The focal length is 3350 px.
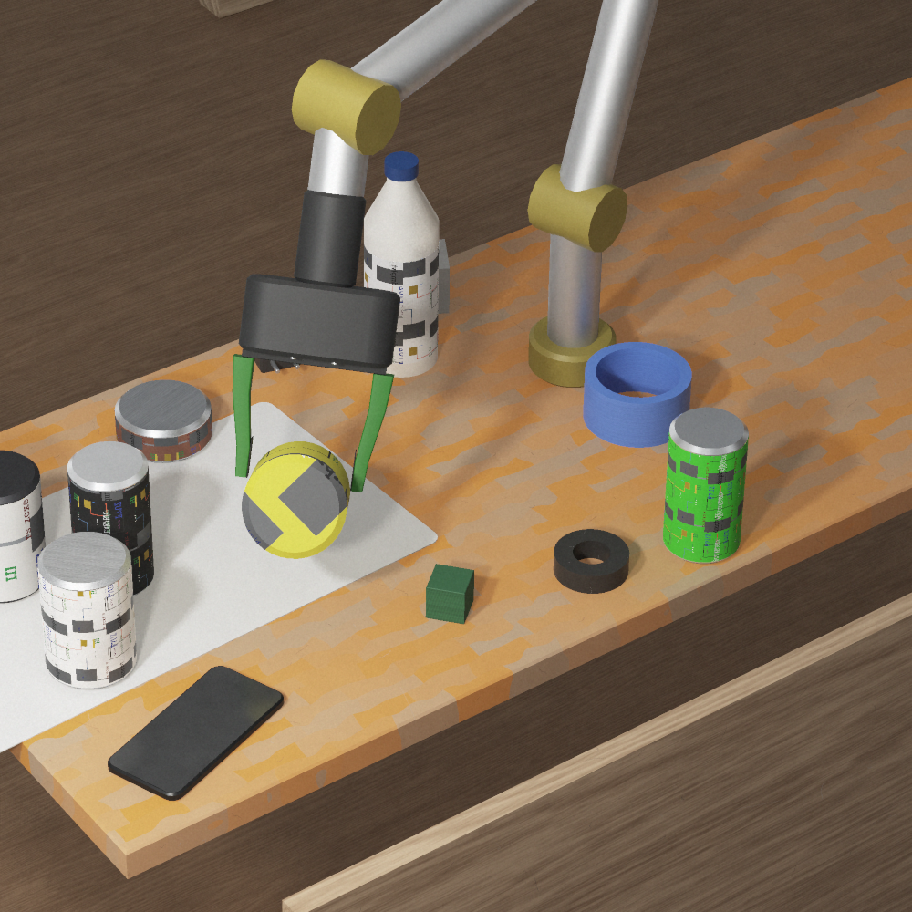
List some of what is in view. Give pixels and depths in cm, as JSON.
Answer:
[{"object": "can", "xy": [88, 610], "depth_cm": 264.1}]

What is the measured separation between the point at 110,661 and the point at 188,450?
30.9cm

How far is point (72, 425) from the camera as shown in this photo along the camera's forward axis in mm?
2984

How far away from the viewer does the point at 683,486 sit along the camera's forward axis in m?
2.790

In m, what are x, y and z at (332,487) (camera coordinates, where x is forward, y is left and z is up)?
(2.691, 0.099, -0.025)

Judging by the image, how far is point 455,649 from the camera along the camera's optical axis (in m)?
2.742

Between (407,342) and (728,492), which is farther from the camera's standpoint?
(407,342)

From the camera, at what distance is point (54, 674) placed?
8.844 ft

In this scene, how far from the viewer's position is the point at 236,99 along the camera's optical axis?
16.780 ft

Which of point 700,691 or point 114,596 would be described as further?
point 700,691

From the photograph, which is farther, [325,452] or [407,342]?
[407,342]

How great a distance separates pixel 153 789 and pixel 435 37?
2.145 ft

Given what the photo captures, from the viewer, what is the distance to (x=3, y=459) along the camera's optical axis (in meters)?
2.758

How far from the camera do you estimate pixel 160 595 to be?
2791 mm

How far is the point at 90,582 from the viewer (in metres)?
2.630

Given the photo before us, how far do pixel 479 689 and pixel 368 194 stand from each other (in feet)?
7.465

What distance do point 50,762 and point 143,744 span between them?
0.074m

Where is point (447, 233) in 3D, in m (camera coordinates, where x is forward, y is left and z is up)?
(4.821, 0.012, 0.320)
